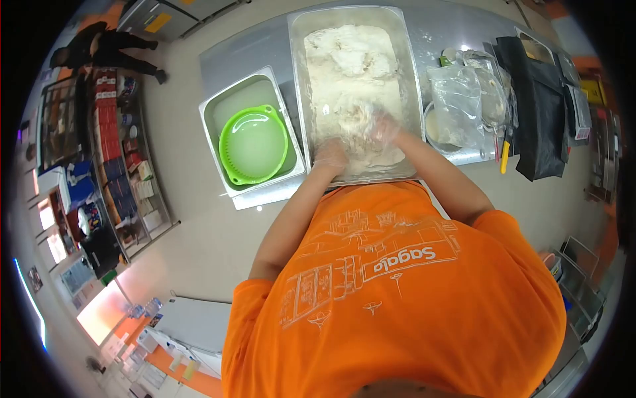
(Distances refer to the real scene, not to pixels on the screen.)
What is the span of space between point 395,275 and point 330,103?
56.2 cm

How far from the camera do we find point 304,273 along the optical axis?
27.1 centimetres

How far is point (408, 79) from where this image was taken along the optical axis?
457mm

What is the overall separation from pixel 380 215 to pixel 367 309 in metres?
0.178

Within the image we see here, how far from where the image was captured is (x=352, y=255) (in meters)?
0.271

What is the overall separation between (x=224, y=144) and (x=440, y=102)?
68.0 cm

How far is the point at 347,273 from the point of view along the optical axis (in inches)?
9.68

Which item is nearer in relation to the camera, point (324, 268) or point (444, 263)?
point (444, 263)

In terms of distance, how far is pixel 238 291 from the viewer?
344 millimetres

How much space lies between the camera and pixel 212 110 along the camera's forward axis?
0.522 metres

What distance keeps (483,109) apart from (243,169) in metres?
0.840

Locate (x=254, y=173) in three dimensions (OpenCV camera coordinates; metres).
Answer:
(-0.218, -0.093, 0.632)

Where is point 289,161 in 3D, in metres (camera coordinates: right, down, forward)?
(-0.088, -0.113, 0.551)

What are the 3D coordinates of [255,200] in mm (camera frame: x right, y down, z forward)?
(-250, -6, 739)

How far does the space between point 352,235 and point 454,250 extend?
15.6 centimetres

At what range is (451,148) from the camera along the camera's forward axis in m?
0.582

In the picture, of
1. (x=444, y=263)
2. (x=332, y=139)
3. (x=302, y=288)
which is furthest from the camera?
(x=332, y=139)

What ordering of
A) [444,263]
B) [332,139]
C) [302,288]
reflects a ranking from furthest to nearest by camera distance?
[332,139], [302,288], [444,263]

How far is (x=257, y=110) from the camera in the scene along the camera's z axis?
53.1 cm

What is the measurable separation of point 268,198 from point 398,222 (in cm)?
54.4

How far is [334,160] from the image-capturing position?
490 mm

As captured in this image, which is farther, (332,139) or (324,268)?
(332,139)

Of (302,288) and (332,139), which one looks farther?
(332,139)
